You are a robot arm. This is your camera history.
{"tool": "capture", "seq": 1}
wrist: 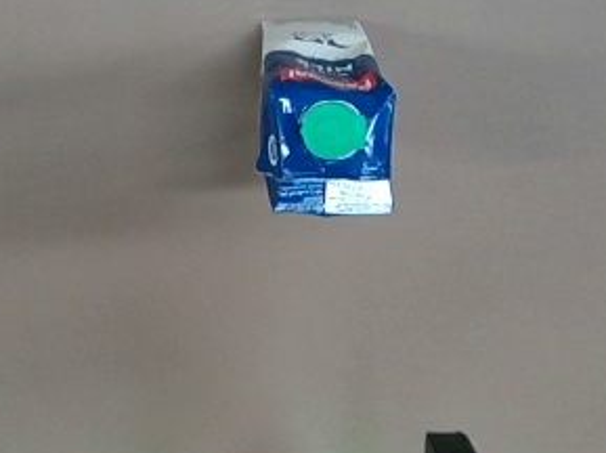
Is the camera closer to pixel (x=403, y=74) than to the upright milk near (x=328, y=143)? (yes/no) No.
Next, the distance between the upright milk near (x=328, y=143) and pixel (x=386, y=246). 265 mm.
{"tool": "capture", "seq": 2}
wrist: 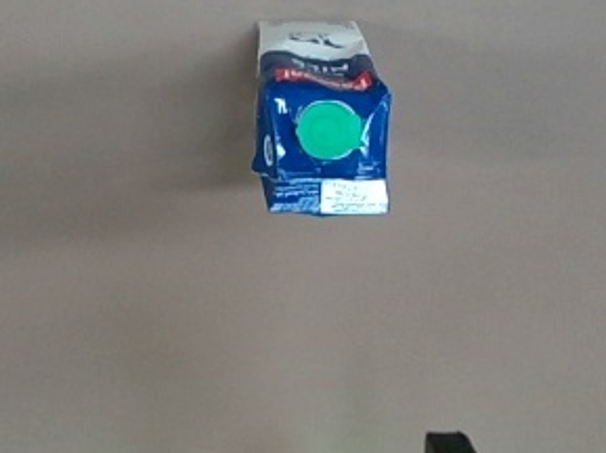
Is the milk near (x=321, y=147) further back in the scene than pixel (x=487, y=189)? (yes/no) No.
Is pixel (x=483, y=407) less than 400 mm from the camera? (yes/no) No.
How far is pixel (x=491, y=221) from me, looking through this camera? 688 mm.
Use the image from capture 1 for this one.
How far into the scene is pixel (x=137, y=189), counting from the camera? 656 mm.
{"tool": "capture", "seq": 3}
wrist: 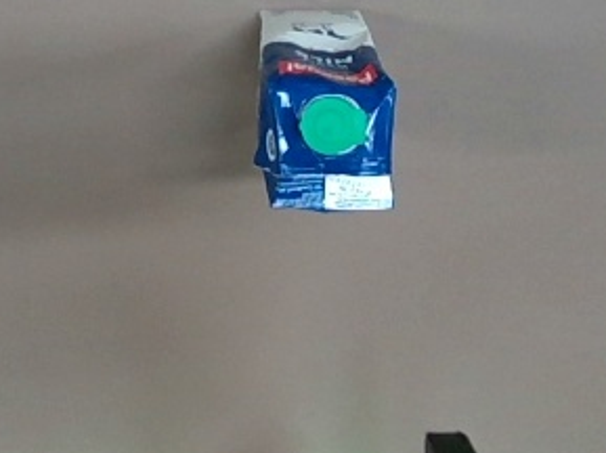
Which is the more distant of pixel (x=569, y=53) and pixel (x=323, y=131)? Pixel (x=569, y=53).
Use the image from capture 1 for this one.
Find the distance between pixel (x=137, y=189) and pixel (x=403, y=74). 233 mm.
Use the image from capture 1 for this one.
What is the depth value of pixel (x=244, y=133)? 645 mm.
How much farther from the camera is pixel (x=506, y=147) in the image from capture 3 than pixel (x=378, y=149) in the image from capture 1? 216 mm.
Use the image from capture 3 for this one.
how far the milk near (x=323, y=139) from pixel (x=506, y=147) 275 mm.
